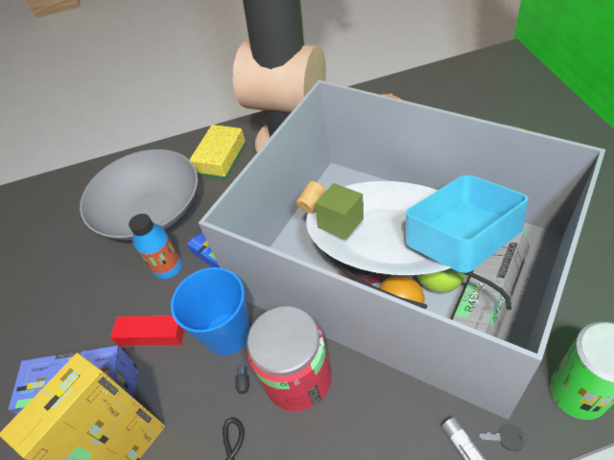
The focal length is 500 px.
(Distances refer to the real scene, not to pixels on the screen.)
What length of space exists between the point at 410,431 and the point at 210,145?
0.576 metres

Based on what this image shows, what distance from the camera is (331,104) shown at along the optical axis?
0.774 metres

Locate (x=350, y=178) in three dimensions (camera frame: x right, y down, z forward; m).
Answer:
(0.074, -0.087, 0.851)

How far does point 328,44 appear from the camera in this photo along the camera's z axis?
2236 mm

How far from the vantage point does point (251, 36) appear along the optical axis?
2.385ft

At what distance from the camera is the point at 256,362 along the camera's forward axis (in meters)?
0.544

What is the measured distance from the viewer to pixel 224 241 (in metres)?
0.610

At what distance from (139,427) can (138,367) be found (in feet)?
0.379

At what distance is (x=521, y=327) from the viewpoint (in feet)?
2.123

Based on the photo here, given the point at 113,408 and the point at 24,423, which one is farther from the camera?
the point at 113,408

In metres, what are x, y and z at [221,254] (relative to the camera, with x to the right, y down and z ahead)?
(-0.109, 0.031, 0.648)

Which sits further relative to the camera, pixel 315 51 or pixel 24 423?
pixel 315 51

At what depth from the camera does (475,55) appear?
3.357 ft

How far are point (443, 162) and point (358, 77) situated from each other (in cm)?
142.2

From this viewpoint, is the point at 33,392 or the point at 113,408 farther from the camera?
the point at 33,392

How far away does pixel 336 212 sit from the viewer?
0.624 meters

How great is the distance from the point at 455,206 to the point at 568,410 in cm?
28.3

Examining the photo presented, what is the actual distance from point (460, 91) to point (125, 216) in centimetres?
65.5

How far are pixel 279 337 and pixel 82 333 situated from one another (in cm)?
34.6

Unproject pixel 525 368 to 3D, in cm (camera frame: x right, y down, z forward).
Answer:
(20.9, 13.3, 47.5)

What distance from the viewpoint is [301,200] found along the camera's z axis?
2.199ft

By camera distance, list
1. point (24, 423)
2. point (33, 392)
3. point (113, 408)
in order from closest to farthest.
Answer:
1. point (24, 423)
2. point (113, 408)
3. point (33, 392)

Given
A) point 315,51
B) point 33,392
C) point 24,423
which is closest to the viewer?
point 24,423
